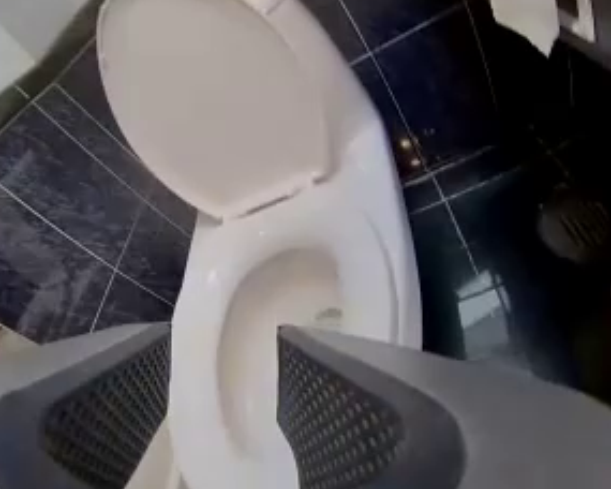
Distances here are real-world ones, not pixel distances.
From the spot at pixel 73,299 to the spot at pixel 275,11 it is 685mm.
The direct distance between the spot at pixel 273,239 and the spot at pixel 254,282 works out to 93mm.
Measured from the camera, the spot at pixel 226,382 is 497mm away.
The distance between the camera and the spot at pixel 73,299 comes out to 584mm.
